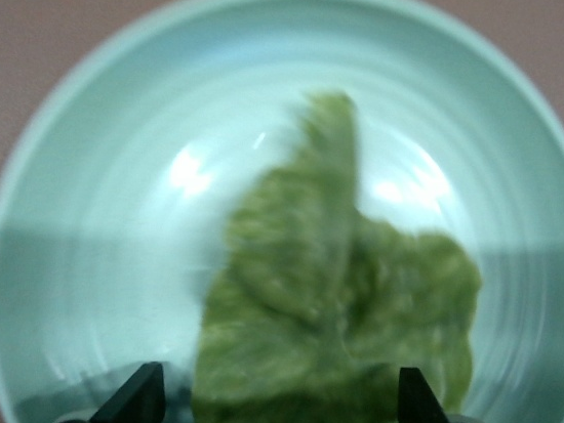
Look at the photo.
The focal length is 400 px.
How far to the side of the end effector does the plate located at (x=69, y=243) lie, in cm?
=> Left: 7.0 centimetres
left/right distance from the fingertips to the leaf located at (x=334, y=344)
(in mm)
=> Right: 20 millimetres
